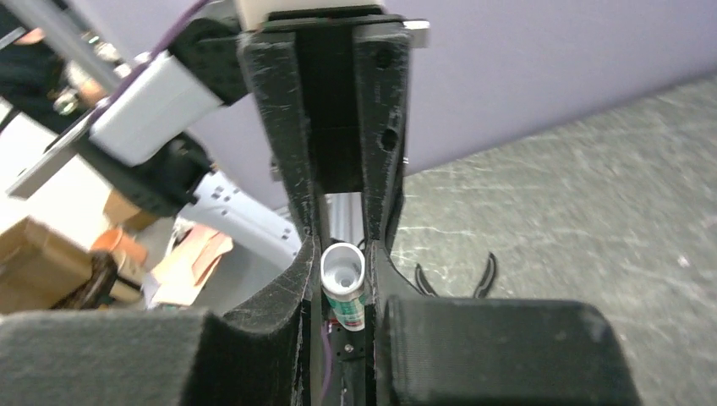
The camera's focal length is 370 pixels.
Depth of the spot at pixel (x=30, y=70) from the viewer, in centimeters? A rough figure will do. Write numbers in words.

one hundred two centimetres

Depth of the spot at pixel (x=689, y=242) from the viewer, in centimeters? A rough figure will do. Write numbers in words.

forty-nine centimetres

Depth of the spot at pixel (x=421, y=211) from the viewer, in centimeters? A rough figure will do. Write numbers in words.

seventy-two centimetres

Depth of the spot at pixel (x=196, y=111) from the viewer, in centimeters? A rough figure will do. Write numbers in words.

thirty-one centimetres

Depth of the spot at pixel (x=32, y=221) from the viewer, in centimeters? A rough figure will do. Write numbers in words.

one hundred nineteen centimetres

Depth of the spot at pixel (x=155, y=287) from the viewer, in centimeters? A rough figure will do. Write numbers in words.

eighty-three centimetres

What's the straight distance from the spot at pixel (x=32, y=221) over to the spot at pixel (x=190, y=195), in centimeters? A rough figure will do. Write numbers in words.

one hundred seventeen centimetres

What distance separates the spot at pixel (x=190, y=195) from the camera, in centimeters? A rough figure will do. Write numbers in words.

forty-three centimetres

